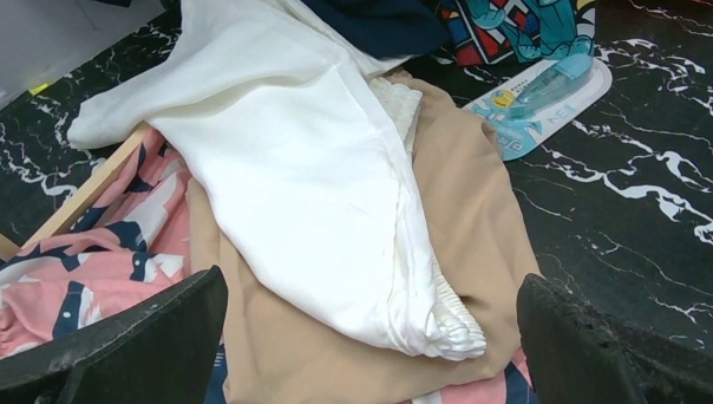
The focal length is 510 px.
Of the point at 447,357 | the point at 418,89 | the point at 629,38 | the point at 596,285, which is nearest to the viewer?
the point at 447,357

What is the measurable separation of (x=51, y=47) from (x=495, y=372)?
63.4 cm

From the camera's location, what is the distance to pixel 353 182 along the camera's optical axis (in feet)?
1.210

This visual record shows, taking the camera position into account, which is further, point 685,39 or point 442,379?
point 685,39

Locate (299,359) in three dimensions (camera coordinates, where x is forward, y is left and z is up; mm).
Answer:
(326, 37, -101)

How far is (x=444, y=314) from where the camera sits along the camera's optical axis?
307mm

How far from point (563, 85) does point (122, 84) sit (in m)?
0.460

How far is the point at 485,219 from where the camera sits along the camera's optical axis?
35.8 centimetres

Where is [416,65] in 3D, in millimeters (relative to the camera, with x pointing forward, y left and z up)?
(531, -62, 140)

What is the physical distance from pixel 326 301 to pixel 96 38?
0.527 metres

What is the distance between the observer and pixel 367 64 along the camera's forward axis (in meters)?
0.444

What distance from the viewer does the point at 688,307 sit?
0.338 metres

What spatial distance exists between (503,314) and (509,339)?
0.016 m

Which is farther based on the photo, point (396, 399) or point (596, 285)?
point (596, 285)

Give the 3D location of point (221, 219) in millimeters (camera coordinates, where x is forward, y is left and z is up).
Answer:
(374, 98, -13)

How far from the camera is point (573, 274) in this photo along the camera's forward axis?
36.8 centimetres

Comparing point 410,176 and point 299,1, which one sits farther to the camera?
point 299,1

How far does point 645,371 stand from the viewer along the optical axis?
0.077 metres

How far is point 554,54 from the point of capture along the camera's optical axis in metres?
0.492

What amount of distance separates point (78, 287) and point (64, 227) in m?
0.085

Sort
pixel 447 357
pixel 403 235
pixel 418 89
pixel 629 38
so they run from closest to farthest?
pixel 447 357
pixel 403 235
pixel 418 89
pixel 629 38

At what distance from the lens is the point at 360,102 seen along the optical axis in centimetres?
41.6

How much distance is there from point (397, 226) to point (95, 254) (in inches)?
9.29
